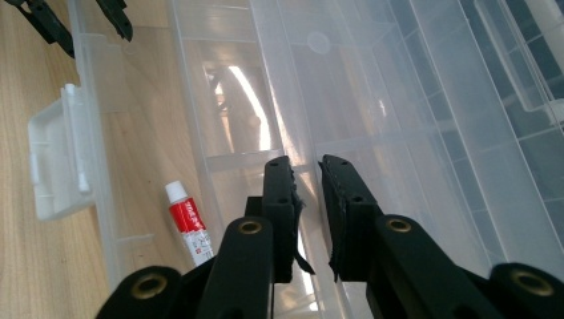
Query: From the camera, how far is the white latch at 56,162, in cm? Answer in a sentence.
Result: The camera depth at the white latch at 56,162 is 17.9 cm.
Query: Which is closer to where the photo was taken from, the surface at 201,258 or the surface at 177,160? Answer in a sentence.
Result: Comparing how far the surface at 201,258 and the surface at 177,160 are from the camera, the nearer is the surface at 201,258.
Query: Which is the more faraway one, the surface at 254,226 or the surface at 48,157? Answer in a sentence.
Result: Between the surface at 254,226 and the surface at 48,157, the greater distance from the camera belongs to the surface at 48,157.
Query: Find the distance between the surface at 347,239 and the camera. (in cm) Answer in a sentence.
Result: The camera is separated from the surface at 347,239 by 7.9 cm.
